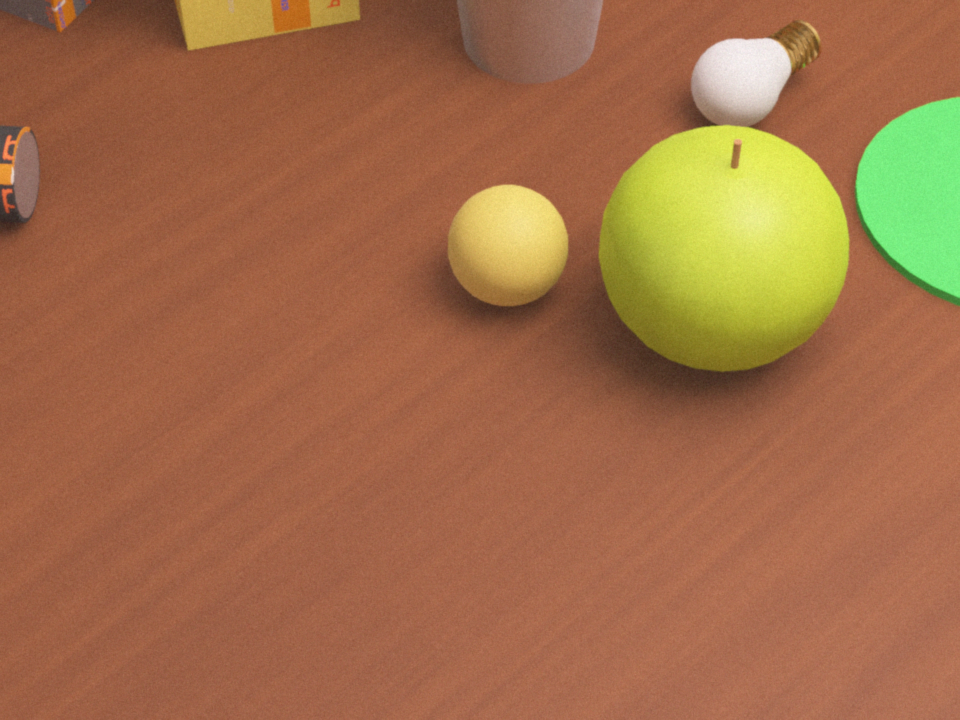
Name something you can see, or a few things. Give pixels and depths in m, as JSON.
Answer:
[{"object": "bulb", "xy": [751, 73], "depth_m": 0.669}]

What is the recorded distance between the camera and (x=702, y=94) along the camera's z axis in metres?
0.68

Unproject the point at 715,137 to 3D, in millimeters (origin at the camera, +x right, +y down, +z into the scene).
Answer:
(73, -69, 587)

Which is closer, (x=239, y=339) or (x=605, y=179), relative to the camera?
(x=239, y=339)

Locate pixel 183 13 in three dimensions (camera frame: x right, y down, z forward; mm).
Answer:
(-110, -128, 705)

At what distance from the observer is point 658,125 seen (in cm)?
69.3

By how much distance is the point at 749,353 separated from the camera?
58.5 centimetres

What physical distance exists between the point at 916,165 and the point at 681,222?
143 mm

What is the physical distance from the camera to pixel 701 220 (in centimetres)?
56.8

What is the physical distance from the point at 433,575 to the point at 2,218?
20.3 cm

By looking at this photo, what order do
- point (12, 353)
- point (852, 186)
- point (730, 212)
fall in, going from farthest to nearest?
1. point (852, 186)
2. point (12, 353)
3. point (730, 212)

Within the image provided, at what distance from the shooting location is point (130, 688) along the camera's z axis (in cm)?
54.4

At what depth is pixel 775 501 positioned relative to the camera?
58.5cm

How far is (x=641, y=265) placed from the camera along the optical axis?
22.76 inches

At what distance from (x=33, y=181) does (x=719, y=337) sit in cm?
24.9

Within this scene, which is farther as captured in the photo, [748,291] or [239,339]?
[239,339]

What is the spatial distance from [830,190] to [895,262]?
0.07 meters

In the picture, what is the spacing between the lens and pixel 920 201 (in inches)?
26.07
